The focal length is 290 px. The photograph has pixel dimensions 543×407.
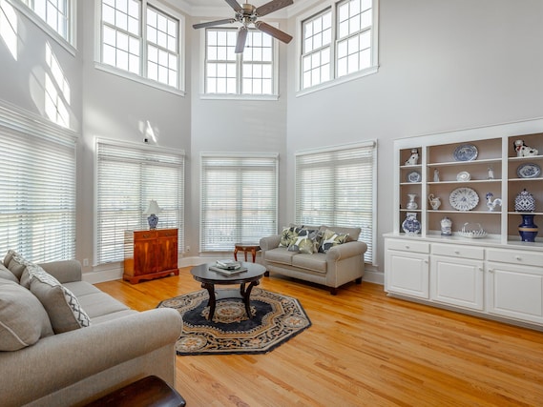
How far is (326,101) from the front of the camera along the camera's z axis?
5.37 metres

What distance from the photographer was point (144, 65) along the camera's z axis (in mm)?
5130

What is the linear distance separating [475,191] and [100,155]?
212 inches

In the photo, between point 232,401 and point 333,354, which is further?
point 333,354

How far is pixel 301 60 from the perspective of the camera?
228 inches

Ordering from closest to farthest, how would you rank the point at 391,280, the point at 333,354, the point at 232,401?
the point at 232,401 → the point at 333,354 → the point at 391,280

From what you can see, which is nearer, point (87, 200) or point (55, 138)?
point (55, 138)

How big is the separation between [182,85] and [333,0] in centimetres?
314

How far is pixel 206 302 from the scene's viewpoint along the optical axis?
3679mm

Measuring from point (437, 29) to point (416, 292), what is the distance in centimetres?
363

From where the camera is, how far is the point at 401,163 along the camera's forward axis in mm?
4361

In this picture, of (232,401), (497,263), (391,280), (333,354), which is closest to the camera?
(232,401)

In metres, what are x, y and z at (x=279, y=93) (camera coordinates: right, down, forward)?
(0.14, -2.20, 5.91)

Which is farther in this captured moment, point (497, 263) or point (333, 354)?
point (497, 263)

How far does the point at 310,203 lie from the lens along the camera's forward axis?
5.61 metres

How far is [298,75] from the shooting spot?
578cm

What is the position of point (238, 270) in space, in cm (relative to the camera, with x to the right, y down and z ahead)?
(-39, 77, 338)

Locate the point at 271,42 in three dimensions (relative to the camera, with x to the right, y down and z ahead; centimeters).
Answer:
(-1, -327, 597)

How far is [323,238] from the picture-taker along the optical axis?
4.71 meters

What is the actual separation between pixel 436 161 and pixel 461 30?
1.74 meters

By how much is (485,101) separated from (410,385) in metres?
3.54

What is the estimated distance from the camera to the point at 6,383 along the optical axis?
1065mm

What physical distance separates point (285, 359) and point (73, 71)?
4637mm
